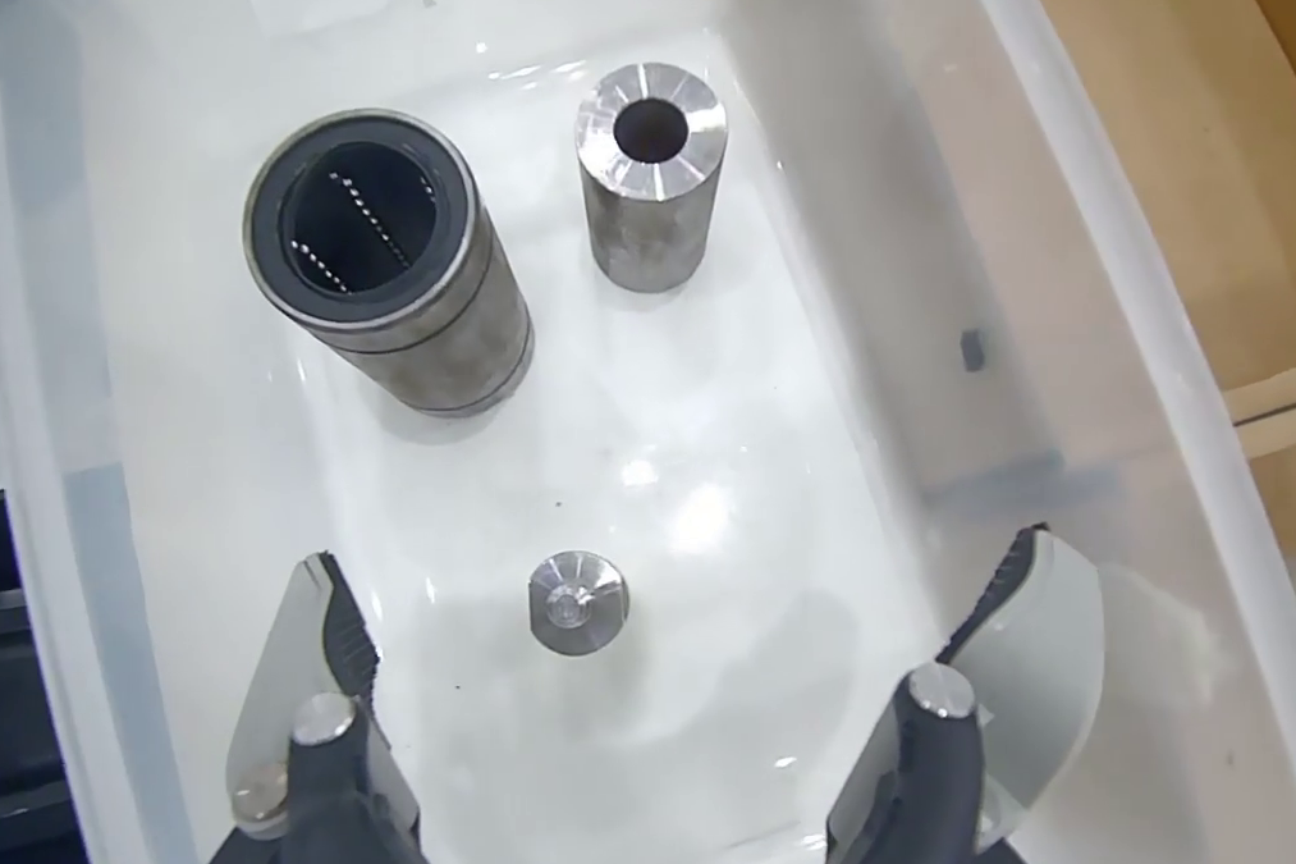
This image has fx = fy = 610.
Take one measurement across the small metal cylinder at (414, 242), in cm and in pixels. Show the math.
Real size: about 4.7 cm
Edge pixels: (334, 349), (469, 170)
Size in the image = sqrt((469 - 334)^2 + (349 - 170)^2) = 224 px
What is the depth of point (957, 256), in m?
0.134
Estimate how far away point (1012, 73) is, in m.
0.103
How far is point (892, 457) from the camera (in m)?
0.188
